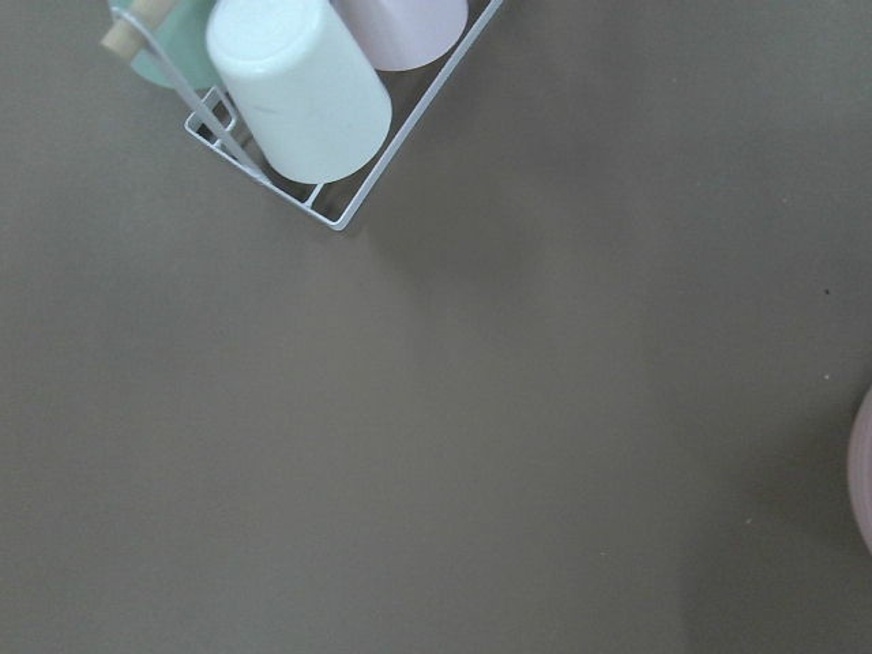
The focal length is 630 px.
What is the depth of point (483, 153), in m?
0.429
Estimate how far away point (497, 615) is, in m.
0.386
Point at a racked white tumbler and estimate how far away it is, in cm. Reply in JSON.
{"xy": [309, 96], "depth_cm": 29.0}
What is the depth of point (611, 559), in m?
0.386
